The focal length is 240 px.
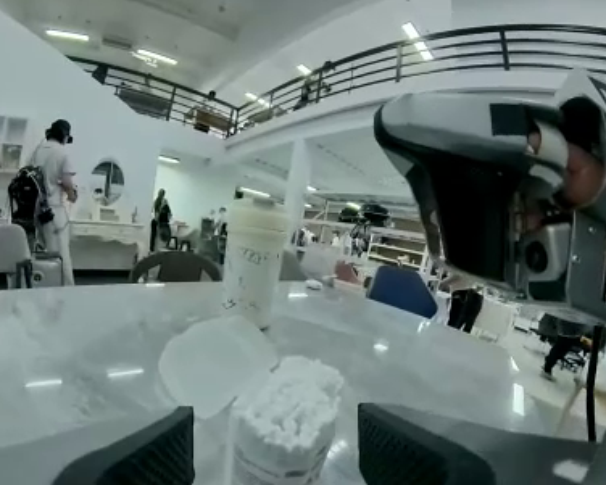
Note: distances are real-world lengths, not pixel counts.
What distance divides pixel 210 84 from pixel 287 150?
4.706 metres

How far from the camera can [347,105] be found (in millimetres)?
3090

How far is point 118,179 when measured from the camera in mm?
2623

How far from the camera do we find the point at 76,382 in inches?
5.64

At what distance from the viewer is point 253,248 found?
0.314 metres

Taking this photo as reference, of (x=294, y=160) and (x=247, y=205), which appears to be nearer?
(x=247, y=205)

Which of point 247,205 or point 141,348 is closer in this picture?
point 141,348

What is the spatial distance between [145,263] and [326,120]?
10.281 ft

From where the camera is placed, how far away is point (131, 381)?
172 mm

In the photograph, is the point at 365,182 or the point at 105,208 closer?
the point at 105,208

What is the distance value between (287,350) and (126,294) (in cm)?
33.1

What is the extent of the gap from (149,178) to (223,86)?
530.9 cm

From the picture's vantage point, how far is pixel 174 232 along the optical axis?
17.151 feet

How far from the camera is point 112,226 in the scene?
2.400m

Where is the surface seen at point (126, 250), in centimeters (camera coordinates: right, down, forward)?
(-231.3, 2.9, 275.1)

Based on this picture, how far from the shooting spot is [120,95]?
369.8 centimetres

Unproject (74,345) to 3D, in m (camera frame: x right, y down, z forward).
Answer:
(-0.262, 0.108, 0.193)

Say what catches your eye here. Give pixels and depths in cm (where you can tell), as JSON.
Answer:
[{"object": "container", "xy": [281, 440]}, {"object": "lid", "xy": [215, 361]}, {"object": "tub", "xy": [257, 255], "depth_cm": 31.6}]
